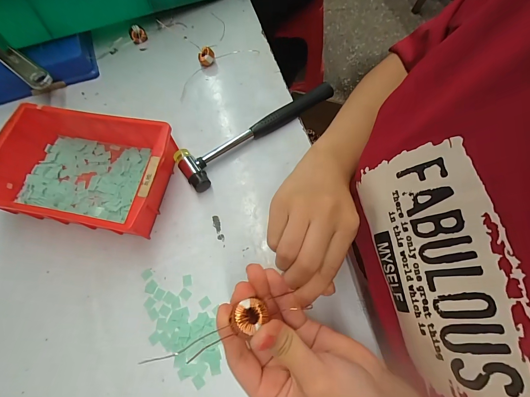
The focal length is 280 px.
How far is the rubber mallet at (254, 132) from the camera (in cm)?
38.0
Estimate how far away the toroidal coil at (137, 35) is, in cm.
46.1
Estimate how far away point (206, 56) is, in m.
0.423
